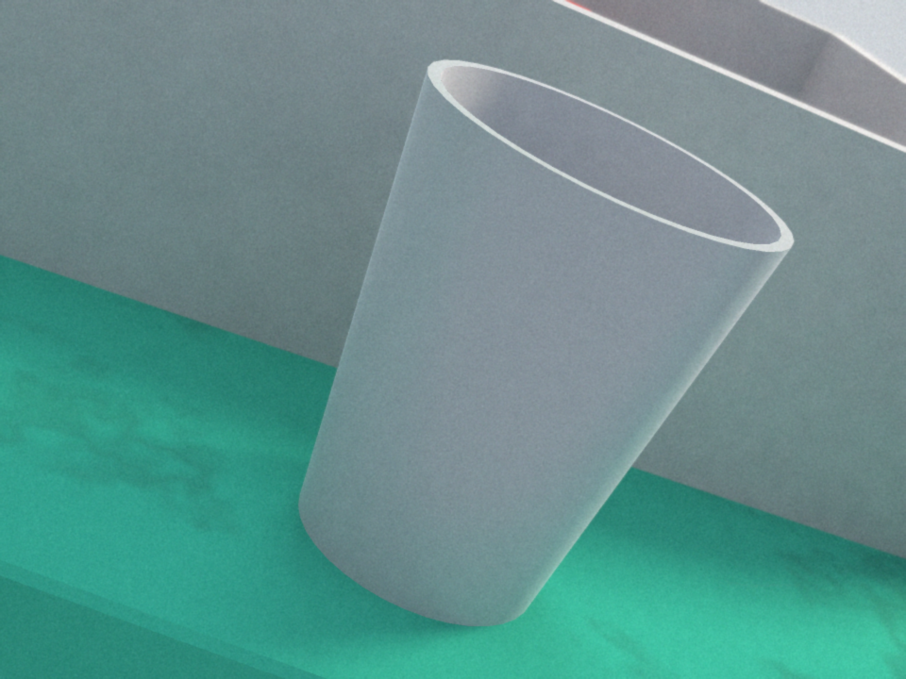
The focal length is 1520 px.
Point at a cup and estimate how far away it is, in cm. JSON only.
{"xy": [519, 339], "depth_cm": 30.4}
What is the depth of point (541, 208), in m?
0.29
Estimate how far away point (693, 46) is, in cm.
71.5
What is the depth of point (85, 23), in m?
0.39
